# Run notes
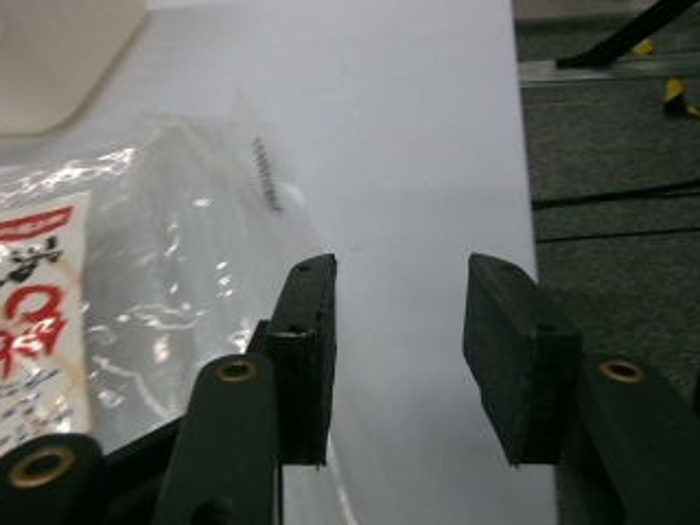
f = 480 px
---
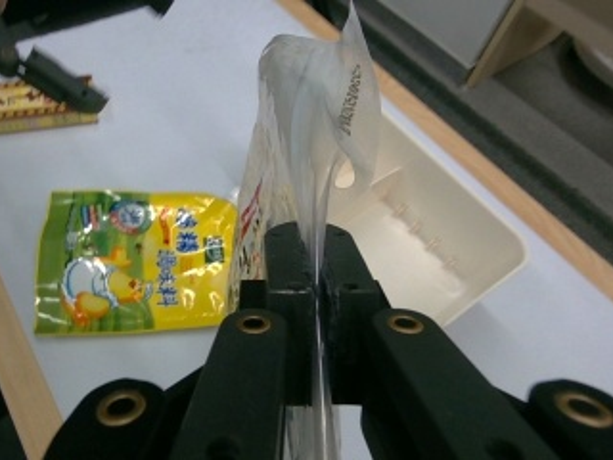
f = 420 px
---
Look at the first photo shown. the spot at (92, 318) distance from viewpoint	0.173 meters
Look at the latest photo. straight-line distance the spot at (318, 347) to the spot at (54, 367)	0.340 meters
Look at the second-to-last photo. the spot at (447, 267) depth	0.162 meters
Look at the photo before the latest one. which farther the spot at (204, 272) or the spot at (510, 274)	the spot at (204, 272)
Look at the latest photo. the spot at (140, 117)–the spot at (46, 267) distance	0.223 meters
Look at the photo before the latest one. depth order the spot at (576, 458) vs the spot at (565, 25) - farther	the spot at (565, 25)
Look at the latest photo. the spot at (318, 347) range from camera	0.083 meters
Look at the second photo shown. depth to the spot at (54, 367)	0.330 meters
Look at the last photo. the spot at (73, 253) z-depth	0.352 meters
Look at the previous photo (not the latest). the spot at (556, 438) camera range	0.073 meters
